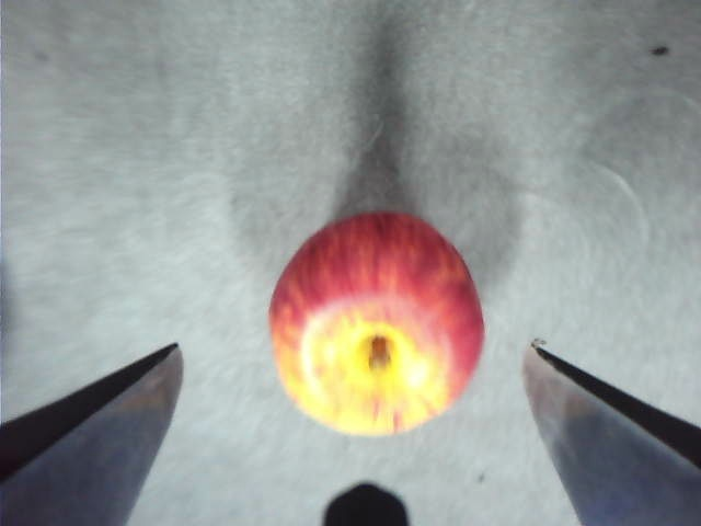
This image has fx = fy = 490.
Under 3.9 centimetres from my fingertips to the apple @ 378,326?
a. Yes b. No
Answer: a
